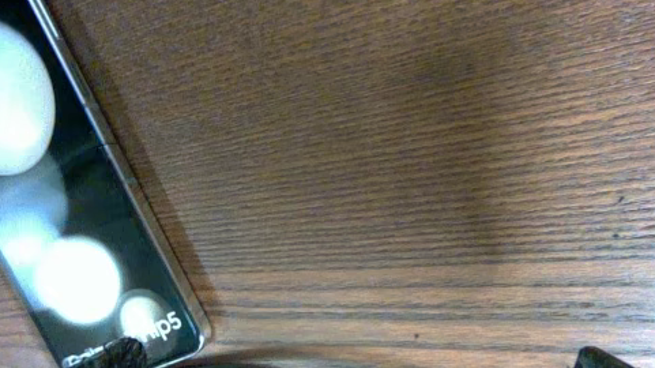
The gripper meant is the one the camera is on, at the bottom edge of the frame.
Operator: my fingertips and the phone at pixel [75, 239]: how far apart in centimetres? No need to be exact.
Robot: About 13 cm from the phone at pixel [75, 239].
